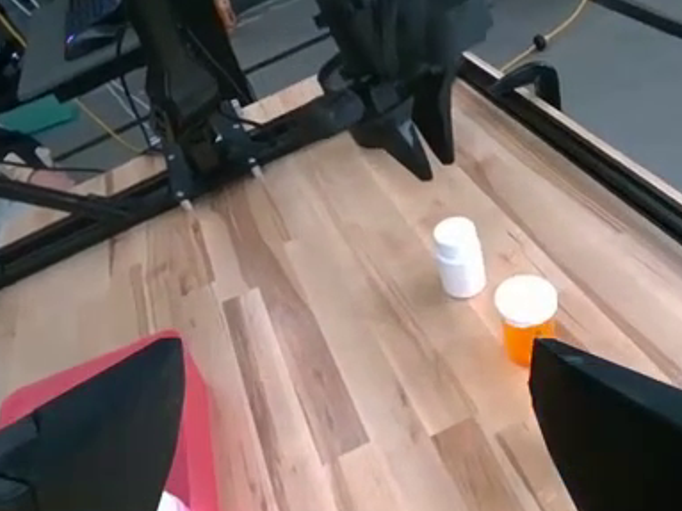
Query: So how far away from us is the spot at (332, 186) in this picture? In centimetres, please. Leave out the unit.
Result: 72.8
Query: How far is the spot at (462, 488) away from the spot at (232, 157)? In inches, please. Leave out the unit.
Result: 21.0
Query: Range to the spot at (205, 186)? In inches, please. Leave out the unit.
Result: 31.0
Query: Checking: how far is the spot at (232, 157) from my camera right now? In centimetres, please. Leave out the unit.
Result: 79.0
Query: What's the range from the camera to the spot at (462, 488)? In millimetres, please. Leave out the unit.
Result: 423
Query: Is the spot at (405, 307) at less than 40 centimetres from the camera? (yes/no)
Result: no
